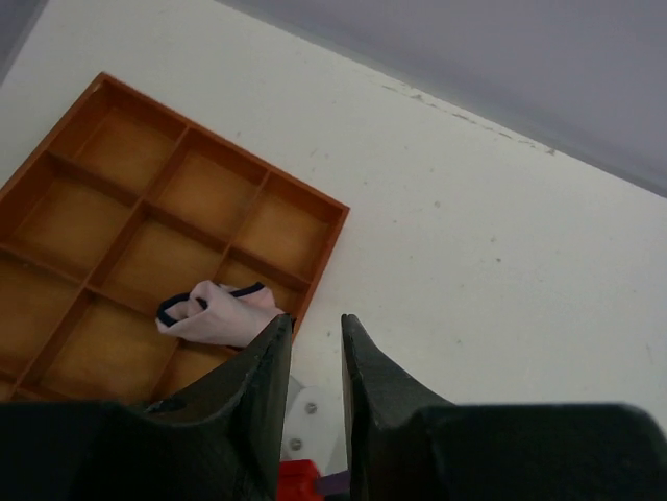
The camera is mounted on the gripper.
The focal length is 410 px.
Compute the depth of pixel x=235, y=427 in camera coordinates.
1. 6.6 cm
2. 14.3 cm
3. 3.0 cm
1
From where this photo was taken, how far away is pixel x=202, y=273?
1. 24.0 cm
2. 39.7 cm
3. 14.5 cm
2
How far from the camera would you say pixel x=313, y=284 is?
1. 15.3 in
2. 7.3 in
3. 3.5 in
1
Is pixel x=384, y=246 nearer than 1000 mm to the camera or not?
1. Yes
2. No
1
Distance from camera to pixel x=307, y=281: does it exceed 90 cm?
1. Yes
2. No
2
